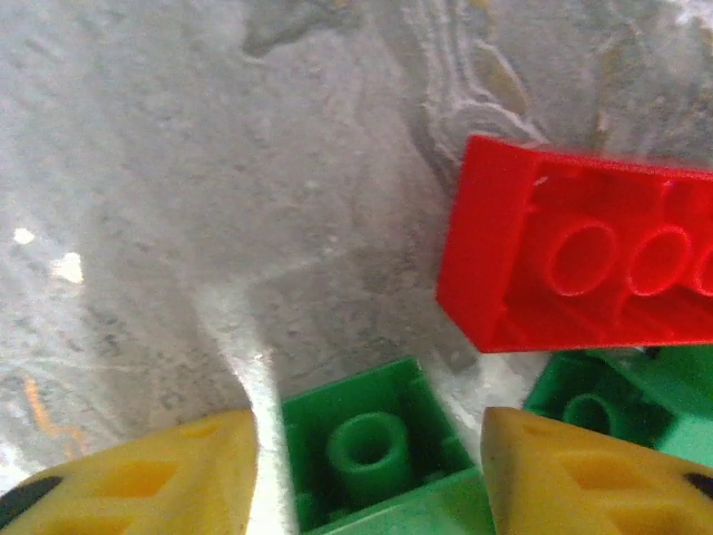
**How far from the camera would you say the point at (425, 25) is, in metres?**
approx. 0.069 m

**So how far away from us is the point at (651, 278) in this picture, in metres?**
approx. 0.076 m

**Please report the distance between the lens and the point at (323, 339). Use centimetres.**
approx. 8.8 cm

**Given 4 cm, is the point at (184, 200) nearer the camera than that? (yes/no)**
no

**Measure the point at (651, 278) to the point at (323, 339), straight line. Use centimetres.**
approx. 6.1 cm

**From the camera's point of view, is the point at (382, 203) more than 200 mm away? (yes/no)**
no

